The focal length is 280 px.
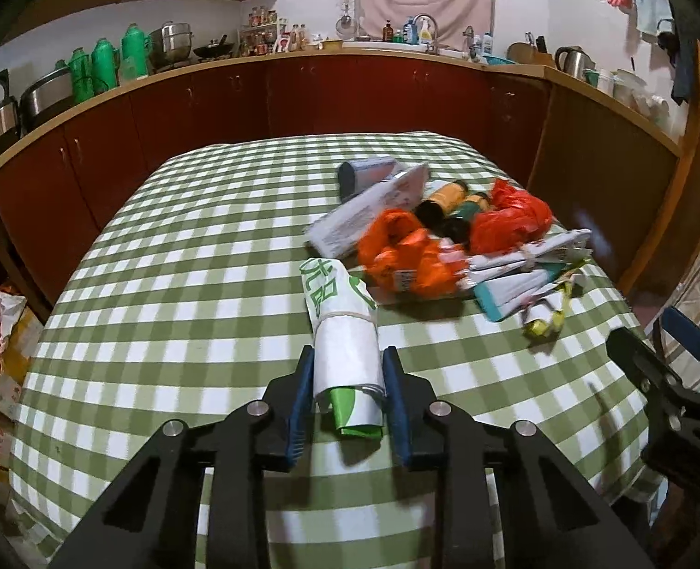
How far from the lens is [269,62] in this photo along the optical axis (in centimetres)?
143.4

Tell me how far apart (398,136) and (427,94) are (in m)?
1.42

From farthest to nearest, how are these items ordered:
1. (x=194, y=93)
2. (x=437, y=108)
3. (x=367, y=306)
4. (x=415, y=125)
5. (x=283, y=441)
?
(x=415, y=125) > (x=437, y=108) > (x=194, y=93) > (x=367, y=306) > (x=283, y=441)

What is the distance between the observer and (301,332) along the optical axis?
142 mm

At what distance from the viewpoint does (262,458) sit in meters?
0.06

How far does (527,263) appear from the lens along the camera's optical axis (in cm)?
15.4

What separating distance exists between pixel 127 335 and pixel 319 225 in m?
0.14

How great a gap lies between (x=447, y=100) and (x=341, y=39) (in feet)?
3.33

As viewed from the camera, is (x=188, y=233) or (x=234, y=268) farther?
(x=188, y=233)

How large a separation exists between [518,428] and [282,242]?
178 millimetres

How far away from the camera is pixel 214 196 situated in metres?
0.26

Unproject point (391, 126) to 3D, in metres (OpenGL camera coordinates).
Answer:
(0.269, 1.020, -1.627)

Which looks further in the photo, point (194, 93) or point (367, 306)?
point (194, 93)

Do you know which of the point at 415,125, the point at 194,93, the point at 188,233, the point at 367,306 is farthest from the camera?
the point at 415,125

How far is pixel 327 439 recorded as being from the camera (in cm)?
10.3

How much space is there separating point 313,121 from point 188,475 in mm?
2043

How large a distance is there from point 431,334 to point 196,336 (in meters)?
0.12

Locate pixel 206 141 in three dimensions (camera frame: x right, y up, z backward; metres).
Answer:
(-0.766, 0.766, -1.250)

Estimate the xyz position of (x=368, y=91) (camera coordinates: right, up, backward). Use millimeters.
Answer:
(114, 1205, -1488)

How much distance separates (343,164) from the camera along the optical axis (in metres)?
0.20

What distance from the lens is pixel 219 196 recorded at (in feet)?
0.83

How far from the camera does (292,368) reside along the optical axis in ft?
0.42

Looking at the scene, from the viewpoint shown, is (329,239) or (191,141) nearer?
(329,239)
